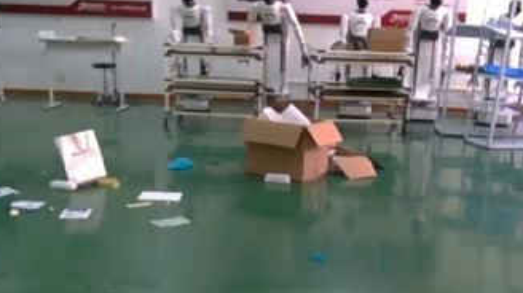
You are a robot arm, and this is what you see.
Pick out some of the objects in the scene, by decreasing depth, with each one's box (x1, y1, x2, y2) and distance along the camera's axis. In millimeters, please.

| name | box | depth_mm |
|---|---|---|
| brown cardboard box | [367, 27, 407, 53] | 6728 |
| brown cardboard box | [242, 118, 341, 182] | 4223 |

